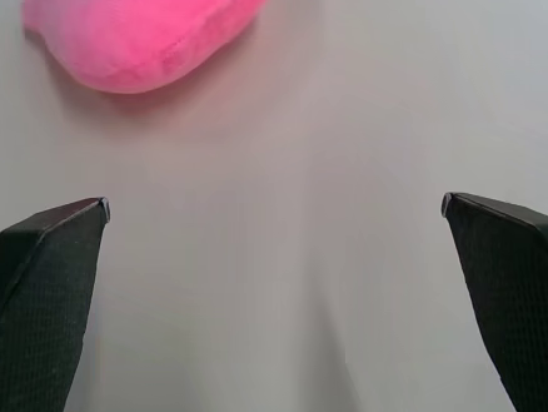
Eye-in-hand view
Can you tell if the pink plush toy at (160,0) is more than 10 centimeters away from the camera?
yes

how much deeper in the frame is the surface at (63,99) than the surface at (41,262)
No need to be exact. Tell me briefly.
About 13 centimeters.

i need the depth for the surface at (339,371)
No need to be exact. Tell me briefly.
Roughly 15 centimeters.

